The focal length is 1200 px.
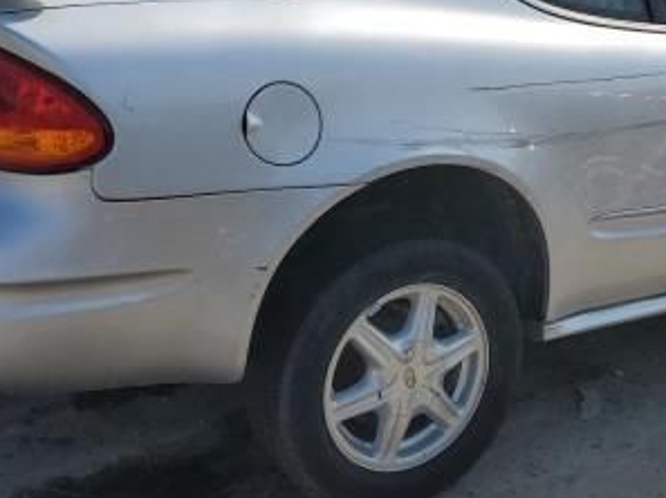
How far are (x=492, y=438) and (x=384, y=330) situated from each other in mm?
465

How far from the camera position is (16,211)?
2.49 metres

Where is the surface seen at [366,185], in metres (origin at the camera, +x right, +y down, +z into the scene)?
(0.08, -0.14, 2.68)

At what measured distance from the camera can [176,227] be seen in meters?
2.52

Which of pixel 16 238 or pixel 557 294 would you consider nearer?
pixel 16 238

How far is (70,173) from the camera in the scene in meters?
2.45

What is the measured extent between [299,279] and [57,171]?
23.3 inches

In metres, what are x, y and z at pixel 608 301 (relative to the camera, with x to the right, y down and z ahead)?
(0.76, 0.15, 3.27)

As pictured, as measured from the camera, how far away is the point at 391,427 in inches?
116

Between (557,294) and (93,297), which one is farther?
(557,294)

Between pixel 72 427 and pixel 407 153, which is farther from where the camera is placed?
pixel 72 427

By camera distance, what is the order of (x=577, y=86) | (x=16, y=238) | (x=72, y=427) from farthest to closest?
1. (x=72, y=427)
2. (x=577, y=86)
3. (x=16, y=238)

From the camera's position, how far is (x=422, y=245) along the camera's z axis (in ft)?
9.23

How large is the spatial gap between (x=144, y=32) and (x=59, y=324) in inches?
24.6

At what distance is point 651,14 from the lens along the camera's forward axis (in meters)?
3.21

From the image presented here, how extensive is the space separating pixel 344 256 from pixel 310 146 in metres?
0.29

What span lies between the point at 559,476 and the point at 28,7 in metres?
1.77

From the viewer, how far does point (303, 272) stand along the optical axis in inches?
108

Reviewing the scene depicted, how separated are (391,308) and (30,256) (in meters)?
0.88

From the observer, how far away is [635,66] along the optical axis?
3.07 metres

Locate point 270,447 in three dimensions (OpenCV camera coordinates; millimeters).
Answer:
(-140, 455, 2847)

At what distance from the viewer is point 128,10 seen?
8.67 feet

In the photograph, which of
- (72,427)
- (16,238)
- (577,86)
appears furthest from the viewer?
(72,427)
